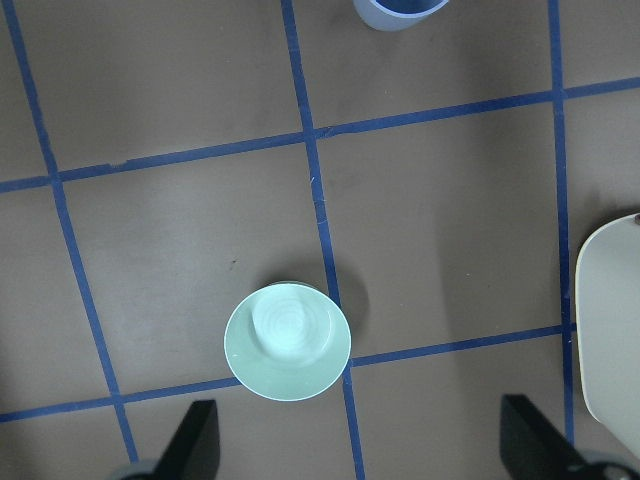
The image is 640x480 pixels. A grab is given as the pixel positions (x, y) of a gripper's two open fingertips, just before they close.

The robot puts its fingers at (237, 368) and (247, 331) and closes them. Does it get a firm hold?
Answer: No

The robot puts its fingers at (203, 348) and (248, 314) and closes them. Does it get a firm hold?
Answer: No

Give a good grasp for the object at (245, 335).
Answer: [[325, 337], [358, 339]]

